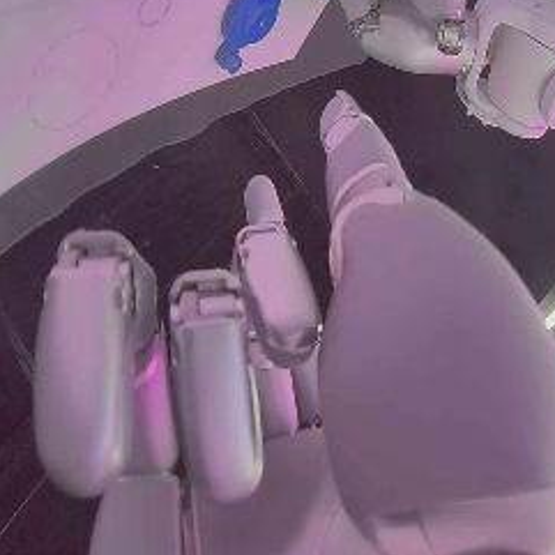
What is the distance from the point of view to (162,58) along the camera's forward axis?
0.22 m

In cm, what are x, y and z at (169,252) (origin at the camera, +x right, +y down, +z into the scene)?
(-29.8, -5.1, 84.1)

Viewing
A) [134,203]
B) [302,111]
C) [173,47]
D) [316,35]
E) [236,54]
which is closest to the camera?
[173,47]

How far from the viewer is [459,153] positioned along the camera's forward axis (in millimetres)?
856

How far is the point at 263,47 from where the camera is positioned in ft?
1.06

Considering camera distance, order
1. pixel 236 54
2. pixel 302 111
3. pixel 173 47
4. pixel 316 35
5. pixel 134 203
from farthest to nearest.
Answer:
pixel 302 111, pixel 134 203, pixel 316 35, pixel 236 54, pixel 173 47

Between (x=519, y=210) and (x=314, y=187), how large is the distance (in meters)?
0.74

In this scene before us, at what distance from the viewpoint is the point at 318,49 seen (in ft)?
1.48

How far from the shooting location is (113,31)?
0.16 meters

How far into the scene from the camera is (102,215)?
28.16 inches

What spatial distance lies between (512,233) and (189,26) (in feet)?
3.73

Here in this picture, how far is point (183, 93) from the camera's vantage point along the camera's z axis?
0.28 meters

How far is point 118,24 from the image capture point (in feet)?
0.52

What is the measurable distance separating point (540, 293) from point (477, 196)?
0.45 metres

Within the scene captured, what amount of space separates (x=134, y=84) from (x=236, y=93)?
18.1cm

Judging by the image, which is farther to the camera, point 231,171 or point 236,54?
point 231,171

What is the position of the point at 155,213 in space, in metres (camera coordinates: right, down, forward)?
(-0.332, -0.131, 0.812)

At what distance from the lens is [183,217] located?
85.7cm

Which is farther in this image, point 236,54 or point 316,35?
point 316,35

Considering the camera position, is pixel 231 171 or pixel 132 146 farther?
pixel 231 171

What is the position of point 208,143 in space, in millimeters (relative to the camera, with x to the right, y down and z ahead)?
(-212, -307, 883)

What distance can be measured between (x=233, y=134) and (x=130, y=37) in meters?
0.79

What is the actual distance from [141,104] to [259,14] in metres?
0.12
